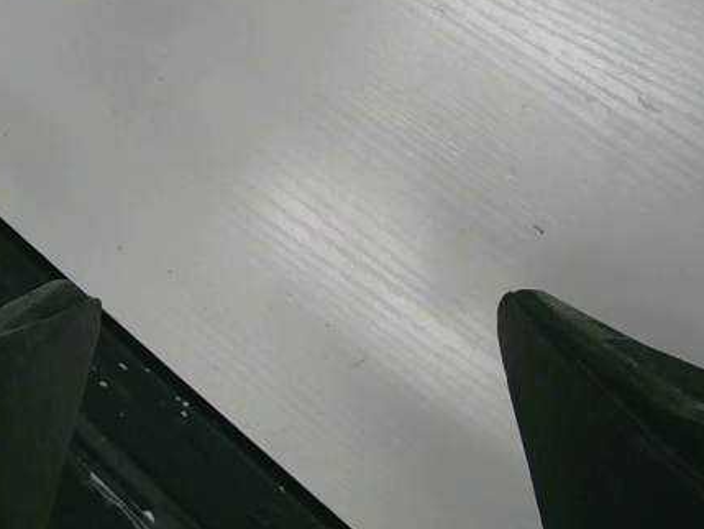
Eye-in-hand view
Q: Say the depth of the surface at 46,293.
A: 130 millimeters
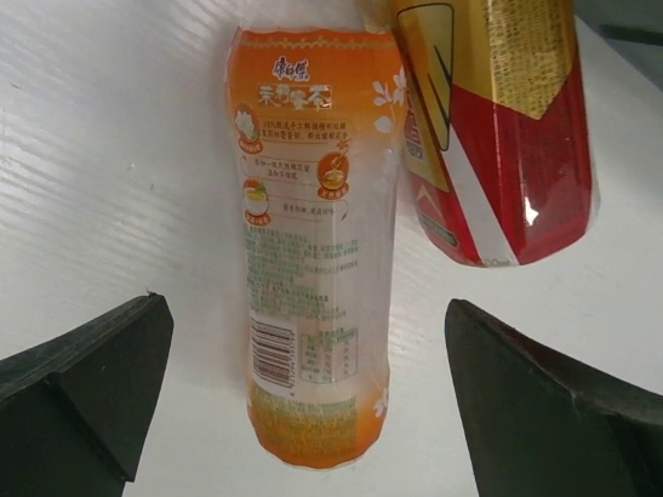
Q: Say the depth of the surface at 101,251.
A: 221 millimeters
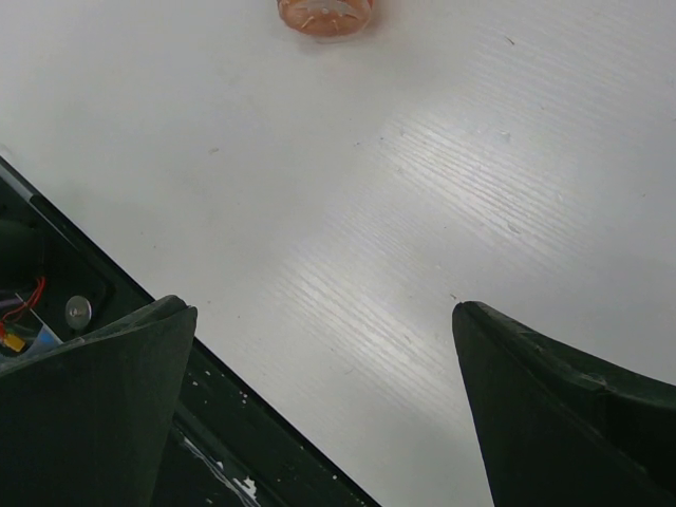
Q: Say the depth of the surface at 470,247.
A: 297 millimeters
